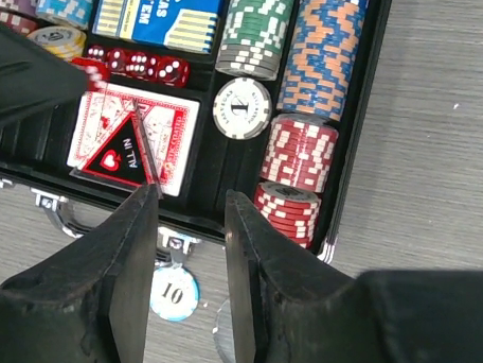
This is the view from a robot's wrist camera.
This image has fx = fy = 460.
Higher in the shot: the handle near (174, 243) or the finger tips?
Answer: The finger tips.
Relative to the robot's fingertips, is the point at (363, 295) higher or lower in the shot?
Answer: Lower.
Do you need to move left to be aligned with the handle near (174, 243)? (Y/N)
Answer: Y.
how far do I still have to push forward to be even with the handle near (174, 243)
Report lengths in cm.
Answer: Approximately 6.4 cm.
